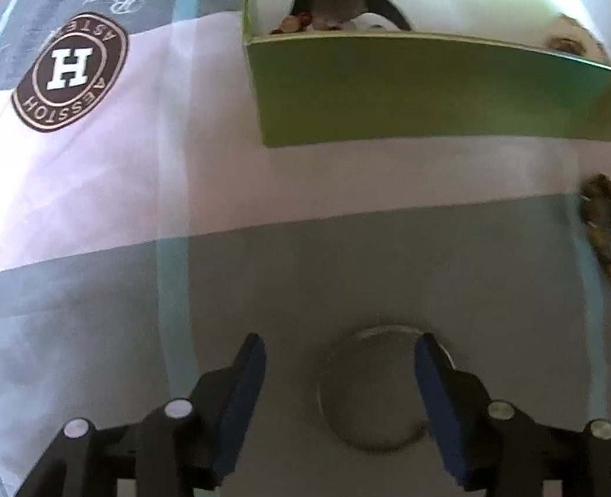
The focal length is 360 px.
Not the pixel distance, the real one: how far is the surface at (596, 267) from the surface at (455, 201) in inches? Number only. 3.8
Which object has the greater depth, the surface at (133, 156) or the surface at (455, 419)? surface at (133, 156)
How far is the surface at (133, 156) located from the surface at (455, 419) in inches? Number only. 6.7
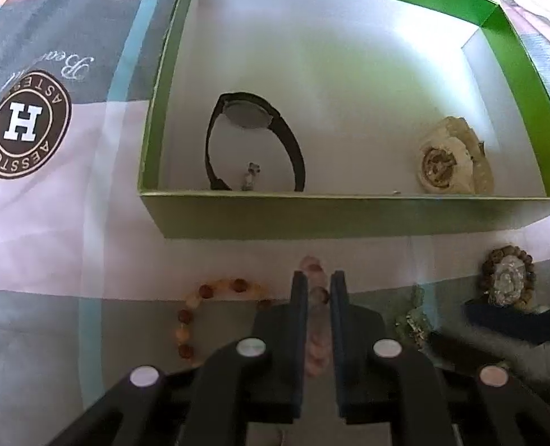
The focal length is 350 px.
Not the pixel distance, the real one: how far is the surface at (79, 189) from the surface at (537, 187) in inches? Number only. 13.1
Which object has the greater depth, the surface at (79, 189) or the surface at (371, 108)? surface at (371, 108)
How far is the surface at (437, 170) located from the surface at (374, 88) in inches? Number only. 3.4
